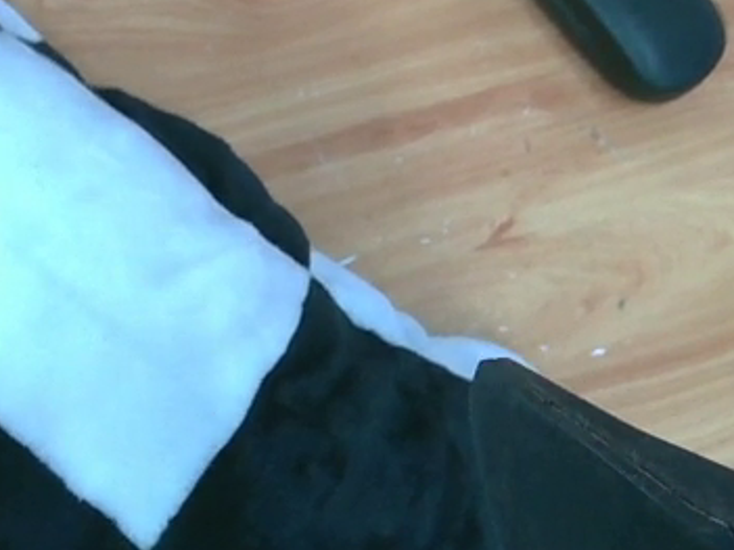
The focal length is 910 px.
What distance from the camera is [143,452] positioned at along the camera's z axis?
0.23 metres

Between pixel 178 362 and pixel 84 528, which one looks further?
pixel 178 362

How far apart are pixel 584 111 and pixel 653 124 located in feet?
0.12

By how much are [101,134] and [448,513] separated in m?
0.16

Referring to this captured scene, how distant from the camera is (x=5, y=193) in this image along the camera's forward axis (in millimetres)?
233

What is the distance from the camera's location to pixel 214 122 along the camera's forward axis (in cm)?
42.4

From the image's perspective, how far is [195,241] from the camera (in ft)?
0.89

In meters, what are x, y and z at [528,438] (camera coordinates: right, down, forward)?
(0.021, 0.022, 0.129)

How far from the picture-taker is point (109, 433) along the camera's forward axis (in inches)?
8.85

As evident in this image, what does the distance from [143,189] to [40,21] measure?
0.19 m

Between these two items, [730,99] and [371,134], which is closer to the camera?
[371,134]

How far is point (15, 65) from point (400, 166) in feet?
0.70

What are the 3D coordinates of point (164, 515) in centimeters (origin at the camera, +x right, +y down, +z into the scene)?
(-5.2, 6.2, 22.7)

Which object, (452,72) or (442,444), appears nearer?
(442,444)

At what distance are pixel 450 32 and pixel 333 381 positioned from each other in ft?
0.78

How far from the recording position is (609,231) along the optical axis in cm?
45.9

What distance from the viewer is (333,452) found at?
261 mm

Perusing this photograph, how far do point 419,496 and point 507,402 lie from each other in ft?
0.48

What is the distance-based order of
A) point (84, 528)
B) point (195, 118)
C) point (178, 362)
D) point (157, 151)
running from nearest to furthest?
point (84, 528) → point (178, 362) → point (157, 151) → point (195, 118)

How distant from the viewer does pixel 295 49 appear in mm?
437

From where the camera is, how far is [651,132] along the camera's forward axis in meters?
0.47

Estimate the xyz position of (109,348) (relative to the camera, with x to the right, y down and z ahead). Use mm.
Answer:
(-68, 19, 232)

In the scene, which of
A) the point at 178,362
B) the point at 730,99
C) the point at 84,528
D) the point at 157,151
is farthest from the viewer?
the point at 730,99
